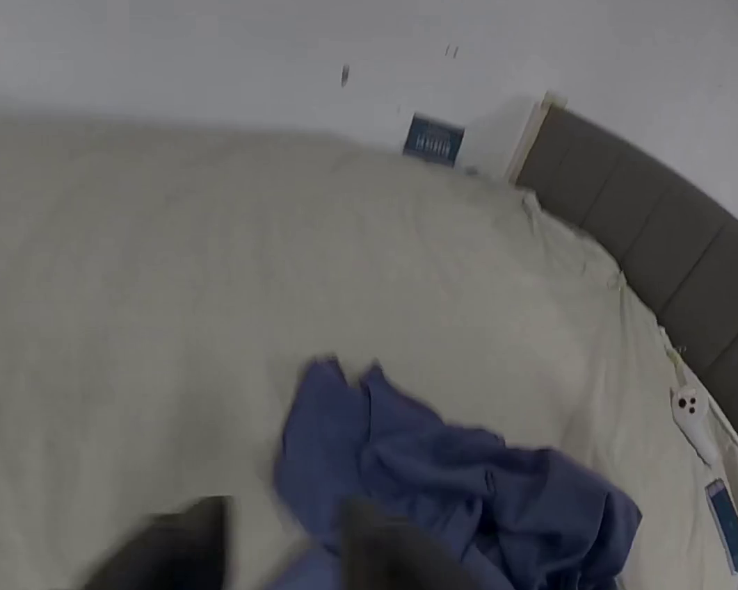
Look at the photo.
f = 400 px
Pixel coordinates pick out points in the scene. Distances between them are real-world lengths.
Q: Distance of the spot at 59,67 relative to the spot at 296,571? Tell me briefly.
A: Around 114 cm.
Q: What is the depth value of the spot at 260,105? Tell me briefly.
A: 93 cm.
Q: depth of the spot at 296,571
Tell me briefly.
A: I'd say 19 cm.
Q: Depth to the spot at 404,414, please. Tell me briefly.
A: Around 32 cm.
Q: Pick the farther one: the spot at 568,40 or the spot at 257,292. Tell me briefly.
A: The spot at 568,40, it's more distant.
